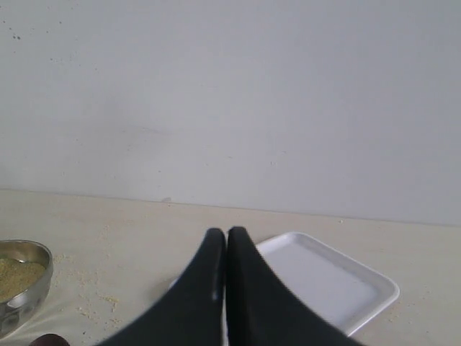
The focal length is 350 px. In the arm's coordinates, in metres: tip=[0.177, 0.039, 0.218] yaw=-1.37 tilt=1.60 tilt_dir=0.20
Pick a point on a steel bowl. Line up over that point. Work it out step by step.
Steel bowl: at (29, 289)
Going straight down, the gripper lands: below the picture
Gap right in the picture ~ -0.203 m
Gap up in the picture ~ 0.206 m
Picture right, in the arm's axes = (cos(yaw), sin(yaw)) = (cos(-1.37), sin(-1.37)) = (0.199, -0.980)
Picture up, in the arm's axes = (-sin(yaw), cos(yaw)) = (0.980, 0.199)
Move = gap right * picture right + gap up * picture up = -0.203 * (0.199, -0.980) + 0.206 * (0.980, 0.199) = (0.161, 0.240) m
Goal = tip + move = (0.177, 0.039) + (0.161, 0.240) = (0.338, 0.279) m
Length of the move = sqrt(0.161**2 + 0.240**2) = 0.289 m
Lined up before moving (within 0.02 m)? 0.289 >= 0.02, so no
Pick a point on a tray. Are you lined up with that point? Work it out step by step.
Tray: at (324, 277)
Going straight down, the gripper lands: below the picture
Gap right in the picture ~ 0.140 m
Gap up in the picture ~ 0.323 m
Picture right, in the arm's axes = (cos(yaw), sin(yaw)) = (cos(-1.37), sin(-1.37)) = (0.199, -0.980)
Picture up, in the arm's axes = (-sin(yaw), cos(yaw)) = (0.980, 0.199)
Move = gap right * picture right + gap up * picture up = 0.140 * (0.199, -0.980) + 0.323 * (0.980, 0.199) = (0.344, -0.073) m
Goal = tip + move = (0.177, 0.039) + (0.344, -0.073) = (0.521, -0.034) m
Length of the move = sqrt(0.344**2 + (-0.073)**2) = 0.352 m
Lined up (within 0.02 m)? 0.352 >= 0.02, so no
